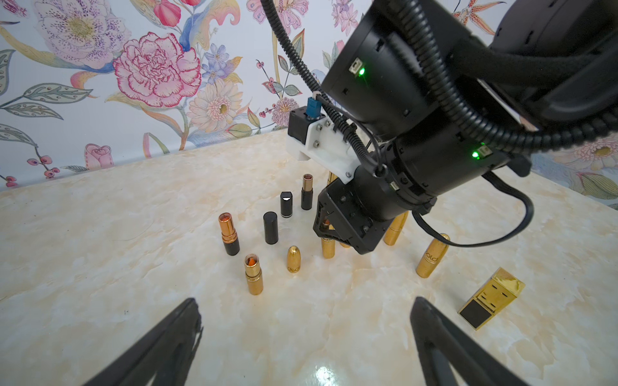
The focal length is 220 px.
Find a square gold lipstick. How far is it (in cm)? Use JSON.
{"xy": [491, 298], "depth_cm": 22.9}
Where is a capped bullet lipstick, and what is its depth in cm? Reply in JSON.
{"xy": [431, 256], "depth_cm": 27.6}
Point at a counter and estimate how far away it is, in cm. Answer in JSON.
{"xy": [100, 234], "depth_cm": 33.2}
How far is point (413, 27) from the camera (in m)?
0.10
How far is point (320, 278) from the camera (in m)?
0.29
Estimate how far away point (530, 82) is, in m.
0.09
